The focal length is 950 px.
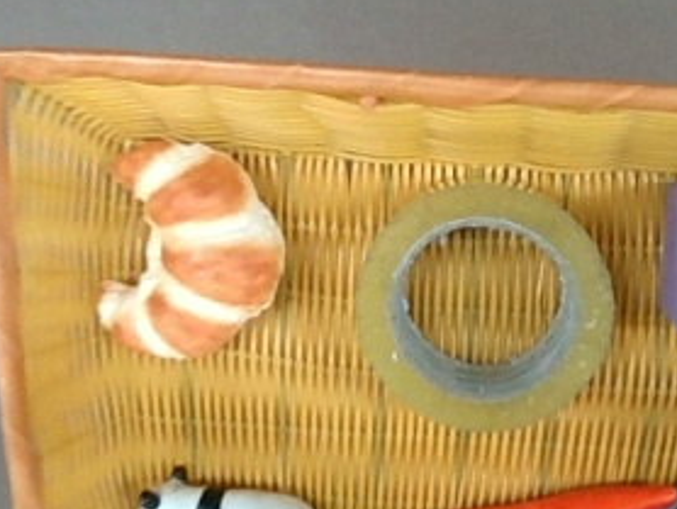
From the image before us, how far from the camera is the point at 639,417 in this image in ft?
1.49

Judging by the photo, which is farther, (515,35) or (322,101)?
(515,35)

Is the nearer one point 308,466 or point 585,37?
point 585,37

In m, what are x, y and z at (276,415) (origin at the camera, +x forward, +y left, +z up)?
(0.479, 0.031, -0.082)

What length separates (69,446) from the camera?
458 mm

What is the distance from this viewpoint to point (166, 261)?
429 millimetres

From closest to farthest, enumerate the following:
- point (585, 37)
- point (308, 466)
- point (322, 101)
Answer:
point (322, 101)
point (585, 37)
point (308, 466)

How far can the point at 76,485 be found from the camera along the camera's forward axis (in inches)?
18.16

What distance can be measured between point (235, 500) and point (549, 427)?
0.527 ft

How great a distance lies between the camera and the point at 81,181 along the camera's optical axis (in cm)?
45.5

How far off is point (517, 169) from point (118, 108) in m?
0.18

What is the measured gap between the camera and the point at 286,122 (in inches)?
16.83

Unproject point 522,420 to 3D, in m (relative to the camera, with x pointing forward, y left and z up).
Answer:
(0.414, -0.082, -0.074)

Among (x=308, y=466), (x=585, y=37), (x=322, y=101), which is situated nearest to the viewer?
(x=322, y=101)

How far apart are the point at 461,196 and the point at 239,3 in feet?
0.46

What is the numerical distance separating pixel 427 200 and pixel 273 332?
0.375 ft

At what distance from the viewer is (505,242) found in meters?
0.45

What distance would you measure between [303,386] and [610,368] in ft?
0.50

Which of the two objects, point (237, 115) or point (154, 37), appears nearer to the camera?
point (237, 115)

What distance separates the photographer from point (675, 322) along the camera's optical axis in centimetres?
40.3

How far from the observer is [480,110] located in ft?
1.30

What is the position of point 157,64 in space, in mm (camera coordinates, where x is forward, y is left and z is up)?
(402, 72, 75)

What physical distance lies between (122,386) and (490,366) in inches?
7.23
